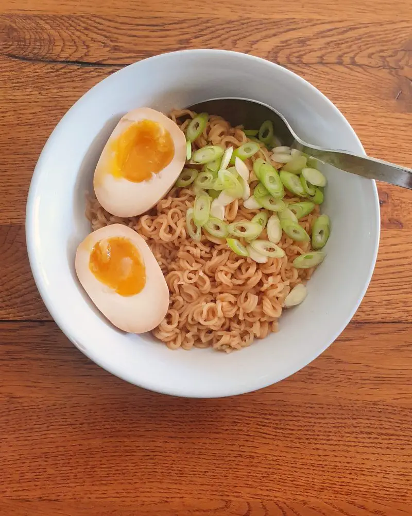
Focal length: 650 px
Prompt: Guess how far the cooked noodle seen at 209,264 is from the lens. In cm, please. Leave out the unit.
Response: 34.0

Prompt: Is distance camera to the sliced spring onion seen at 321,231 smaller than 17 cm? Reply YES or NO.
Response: NO

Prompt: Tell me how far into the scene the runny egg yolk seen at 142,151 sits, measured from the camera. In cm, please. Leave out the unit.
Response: 33.6

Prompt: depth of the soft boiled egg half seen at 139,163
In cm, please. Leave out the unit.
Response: 33.5

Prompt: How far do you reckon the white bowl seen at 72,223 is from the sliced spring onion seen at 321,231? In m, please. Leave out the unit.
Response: 0.129

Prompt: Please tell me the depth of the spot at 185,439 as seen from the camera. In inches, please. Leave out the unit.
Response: 13.9

